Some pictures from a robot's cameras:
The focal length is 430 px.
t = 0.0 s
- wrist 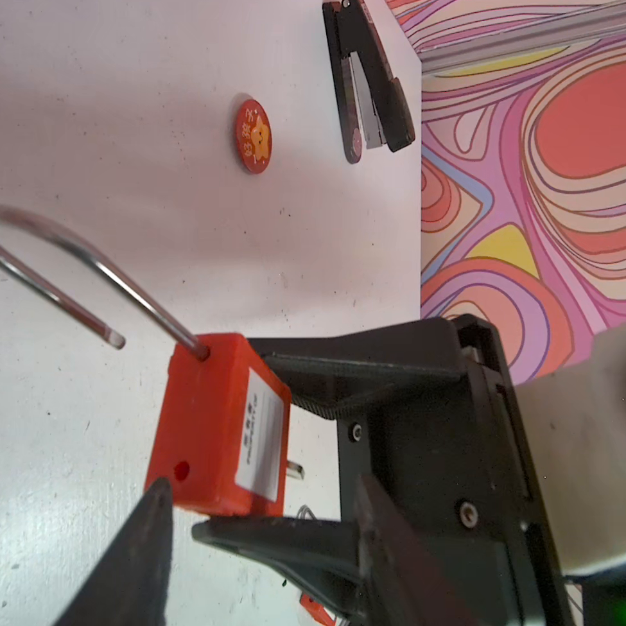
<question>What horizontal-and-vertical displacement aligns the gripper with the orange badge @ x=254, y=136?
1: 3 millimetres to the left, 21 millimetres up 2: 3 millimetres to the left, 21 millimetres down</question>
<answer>1</answer>
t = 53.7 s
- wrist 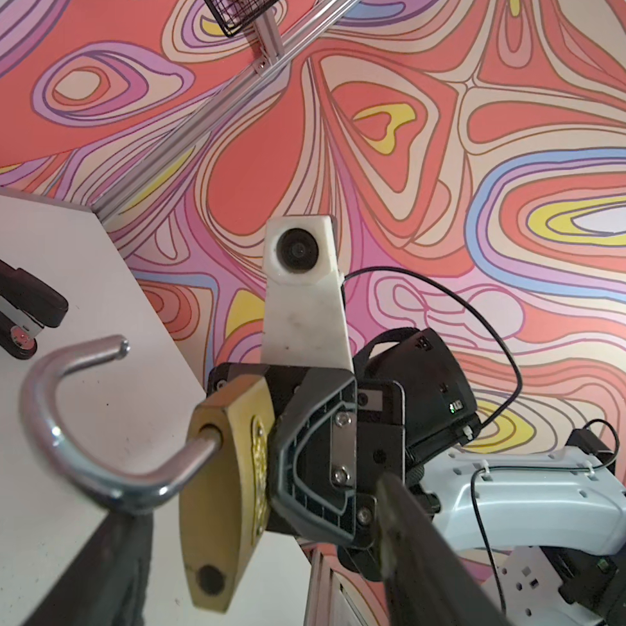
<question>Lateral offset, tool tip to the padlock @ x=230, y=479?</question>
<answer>8 millimetres to the left</answer>
